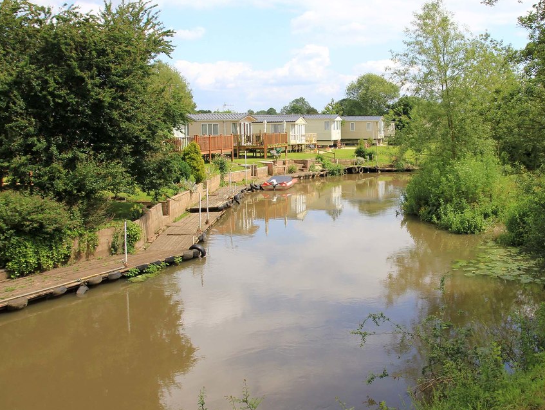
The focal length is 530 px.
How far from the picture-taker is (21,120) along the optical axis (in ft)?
51.4

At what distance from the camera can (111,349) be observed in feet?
36.6

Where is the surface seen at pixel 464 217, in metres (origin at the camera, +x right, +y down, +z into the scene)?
(8.02, 0.51, 22.06)

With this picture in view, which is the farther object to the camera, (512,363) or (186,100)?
(186,100)

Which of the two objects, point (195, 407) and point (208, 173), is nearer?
point (195, 407)

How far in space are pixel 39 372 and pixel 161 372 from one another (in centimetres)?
233

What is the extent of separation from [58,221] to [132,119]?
188 inches

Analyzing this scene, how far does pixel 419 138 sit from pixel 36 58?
1718 centimetres

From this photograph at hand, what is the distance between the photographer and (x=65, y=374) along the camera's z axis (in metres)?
9.95

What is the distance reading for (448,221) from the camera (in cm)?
2265

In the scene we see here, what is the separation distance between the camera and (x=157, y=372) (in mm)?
9929

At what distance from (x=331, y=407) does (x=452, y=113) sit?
64.6 ft

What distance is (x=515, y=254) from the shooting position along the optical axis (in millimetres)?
17256

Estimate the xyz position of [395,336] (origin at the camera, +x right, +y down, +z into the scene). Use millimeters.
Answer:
(2596, 2772, 11117)

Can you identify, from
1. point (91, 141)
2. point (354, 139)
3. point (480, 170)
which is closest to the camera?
point (91, 141)

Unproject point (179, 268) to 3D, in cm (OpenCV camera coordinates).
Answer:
(-300, 204, 1725)

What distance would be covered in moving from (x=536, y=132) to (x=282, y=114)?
52.1m

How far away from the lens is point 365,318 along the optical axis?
1169cm

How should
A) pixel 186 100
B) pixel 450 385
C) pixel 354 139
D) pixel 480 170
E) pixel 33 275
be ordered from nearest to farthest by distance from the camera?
pixel 450 385 → pixel 33 275 → pixel 480 170 → pixel 186 100 → pixel 354 139

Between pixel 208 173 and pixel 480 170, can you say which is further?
pixel 208 173

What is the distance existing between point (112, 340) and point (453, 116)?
19.3m

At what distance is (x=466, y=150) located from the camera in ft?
82.1

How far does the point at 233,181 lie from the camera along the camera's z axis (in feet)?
127
